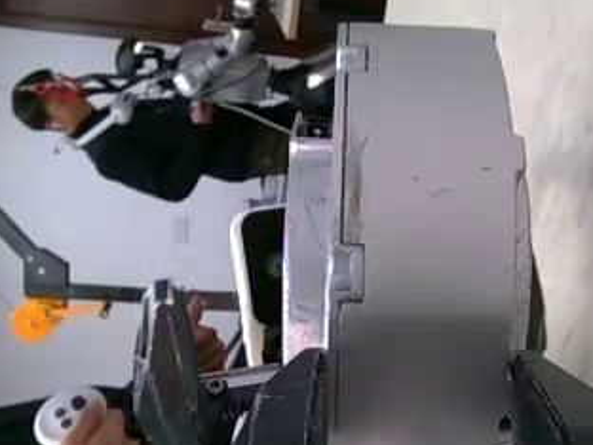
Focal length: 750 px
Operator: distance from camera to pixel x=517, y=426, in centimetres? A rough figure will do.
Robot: 9 centimetres.
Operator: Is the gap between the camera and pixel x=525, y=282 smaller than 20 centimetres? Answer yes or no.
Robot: Yes.
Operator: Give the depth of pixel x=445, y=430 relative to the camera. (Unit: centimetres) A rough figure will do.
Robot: 10 centimetres.
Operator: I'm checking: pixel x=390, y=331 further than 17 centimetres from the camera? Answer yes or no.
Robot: No.
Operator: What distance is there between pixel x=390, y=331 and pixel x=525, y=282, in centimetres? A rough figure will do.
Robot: 2 centimetres.
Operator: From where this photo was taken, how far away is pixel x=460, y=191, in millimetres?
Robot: 98 millimetres.
